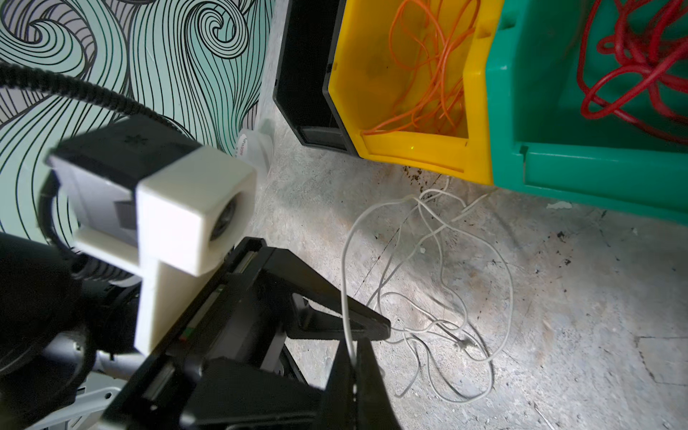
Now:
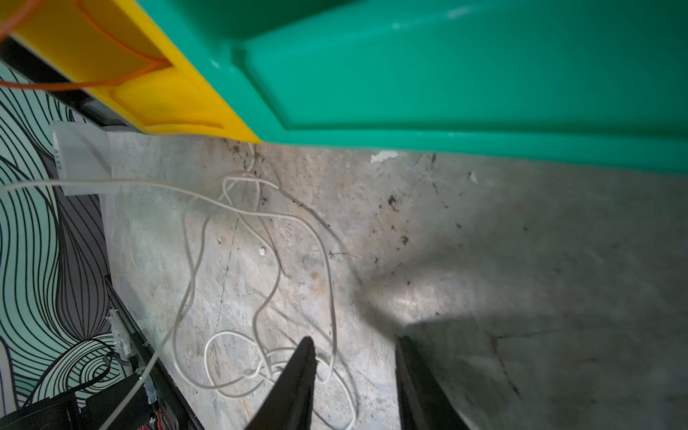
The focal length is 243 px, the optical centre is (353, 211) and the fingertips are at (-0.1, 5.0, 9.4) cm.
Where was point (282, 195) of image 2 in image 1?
[454, 215]
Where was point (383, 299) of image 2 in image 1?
[538, 299]
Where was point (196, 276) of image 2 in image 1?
[340, 259]
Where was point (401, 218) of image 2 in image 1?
[567, 247]
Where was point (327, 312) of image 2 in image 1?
[479, 302]
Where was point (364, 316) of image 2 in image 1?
[517, 309]
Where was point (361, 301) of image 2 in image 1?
[516, 298]
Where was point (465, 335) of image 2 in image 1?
[611, 332]
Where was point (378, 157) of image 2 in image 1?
[554, 205]
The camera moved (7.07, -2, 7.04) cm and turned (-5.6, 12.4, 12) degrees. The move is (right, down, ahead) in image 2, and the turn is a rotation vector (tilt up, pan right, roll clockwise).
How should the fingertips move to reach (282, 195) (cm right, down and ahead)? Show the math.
Match in image 1: (454, 215)
Lens distortion: small
Corrected for the turn = (454, 215) rotated by (5.6, -12.4, -12) degrees = (394, 177)
Shift in x = 394 − 282 = 112 px
Pixels from centre = 394 − 353 = 41 px
Depth = (focal length × move right − pixels from centre × move ahead) / shift = (243 × 7.07 − 41 × 7.04) / 112 = (1718.01 − 288.64) / 112 = 1429.37 / 112 = 12.8 cm
Right of the camera = (x − centre x) × depth / focal length = (282 − 353) × 12.8 / 243 = -3.7 cm
Down from the camera = (y − centre y) × depth / focal length = (195 − 211) × 12.8 / 243 = -0.8 cm
From the fingertips = (right, down, depth) − fingertips = (-3.7, -0.8, 12.8) − (-0.1, 5.0, 9.4) = (-3.6, -5.8, 3.4) cm
Would closing now pinch that exact spot? no
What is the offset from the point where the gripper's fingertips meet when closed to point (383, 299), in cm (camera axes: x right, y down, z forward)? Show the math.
Match in image 1: (538, 299)
Lens distortion: small
Corrected for the turn = (538, 299) rotated by (5.6, -12.4, -12) degrees = (472, 235)
Shift in x = 472 − 383 = 89 px
Pixels from centre = 472 − 353 = 119 px
Depth = (focal length × move right − pixels from centre × move ahead) / shift = (243 × 7.07 − 119 × 7.04) / 89 = (1718.01 − 837.76) / 89 = 880.25 / 89 = 9.9 cm
Right of the camera ≈ 1.2 cm
Down from the camera ≈ 3.4 cm
From the fingertips = (right, down, depth) − fingertips = (1.2, 3.4, 9.9) − (-0.1, 5.0, 9.4) = (1.3, -1.6, 0.5) cm
Would closing now pinch that exact spot? maybe
